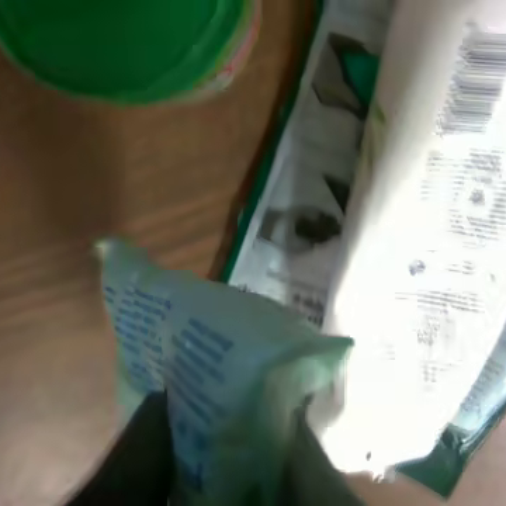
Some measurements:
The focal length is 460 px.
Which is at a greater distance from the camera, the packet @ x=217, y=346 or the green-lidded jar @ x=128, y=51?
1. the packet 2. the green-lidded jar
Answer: 2. the green-lidded jar
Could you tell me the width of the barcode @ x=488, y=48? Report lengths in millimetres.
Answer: 13 mm
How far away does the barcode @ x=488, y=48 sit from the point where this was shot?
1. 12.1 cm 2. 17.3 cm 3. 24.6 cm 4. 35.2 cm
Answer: 1. 12.1 cm
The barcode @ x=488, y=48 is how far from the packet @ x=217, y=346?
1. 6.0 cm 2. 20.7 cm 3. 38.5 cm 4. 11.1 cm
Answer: 4. 11.1 cm
